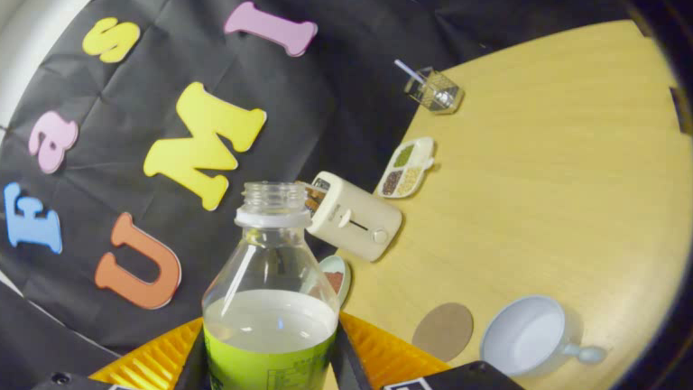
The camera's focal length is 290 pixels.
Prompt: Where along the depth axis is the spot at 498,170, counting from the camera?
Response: The spot at 498,170 lies at roughly 448 mm from the camera.

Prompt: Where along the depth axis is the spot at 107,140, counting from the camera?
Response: The spot at 107,140 lies at roughly 678 mm from the camera.

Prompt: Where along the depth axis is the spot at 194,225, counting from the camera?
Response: The spot at 194,225 lies at roughly 768 mm from the camera.

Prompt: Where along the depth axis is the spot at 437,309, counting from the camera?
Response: The spot at 437,309 lies at roughly 382 mm from the camera.

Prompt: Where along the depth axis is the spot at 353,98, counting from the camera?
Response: The spot at 353,98 lies at roughly 834 mm from the camera.

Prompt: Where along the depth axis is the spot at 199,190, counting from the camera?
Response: The spot at 199,190 lies at roughly 767 mm from the camera.

